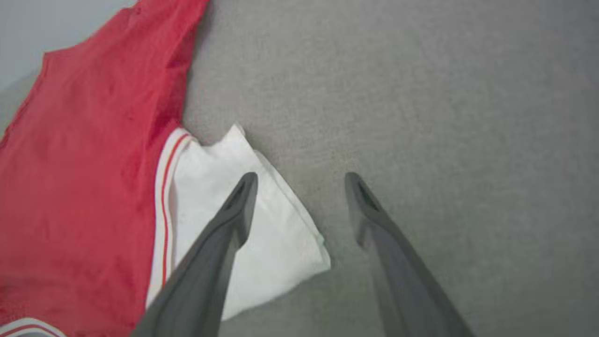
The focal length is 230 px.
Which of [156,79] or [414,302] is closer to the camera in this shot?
[414,302]

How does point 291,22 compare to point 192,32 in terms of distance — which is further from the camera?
point 192,32

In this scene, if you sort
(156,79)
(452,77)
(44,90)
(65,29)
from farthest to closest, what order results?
(65,29), (44,90), (156,79), (452,77)

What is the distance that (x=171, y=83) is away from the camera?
0.636ft

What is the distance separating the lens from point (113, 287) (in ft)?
0.523

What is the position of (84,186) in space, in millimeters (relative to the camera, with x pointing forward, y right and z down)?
(185, -180, 18)

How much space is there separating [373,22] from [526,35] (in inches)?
3.51

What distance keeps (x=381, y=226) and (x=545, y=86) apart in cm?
12.3

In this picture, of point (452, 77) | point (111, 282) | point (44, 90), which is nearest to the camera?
point (452, 77)

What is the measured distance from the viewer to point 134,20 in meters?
0.229

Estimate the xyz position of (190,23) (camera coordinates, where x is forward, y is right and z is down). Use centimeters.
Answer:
(20.2, -9.8, -12.9)

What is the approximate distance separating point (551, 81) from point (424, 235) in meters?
0.109

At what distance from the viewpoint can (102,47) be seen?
0.223 m

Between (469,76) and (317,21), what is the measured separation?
0.107 metres

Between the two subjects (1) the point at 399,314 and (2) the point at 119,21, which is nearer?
(1) the point at 399,314

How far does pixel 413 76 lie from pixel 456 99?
27mm

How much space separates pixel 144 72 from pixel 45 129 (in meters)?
0.127

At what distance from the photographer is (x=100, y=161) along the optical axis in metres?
0.188

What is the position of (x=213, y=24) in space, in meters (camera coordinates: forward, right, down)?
(0.192, -0.073, -0.121)

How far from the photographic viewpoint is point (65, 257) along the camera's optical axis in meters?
0.171

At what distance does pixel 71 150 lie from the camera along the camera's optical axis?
0.201 meters

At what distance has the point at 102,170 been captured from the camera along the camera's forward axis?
18.5 cm

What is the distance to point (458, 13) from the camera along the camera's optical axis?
5.57 inches
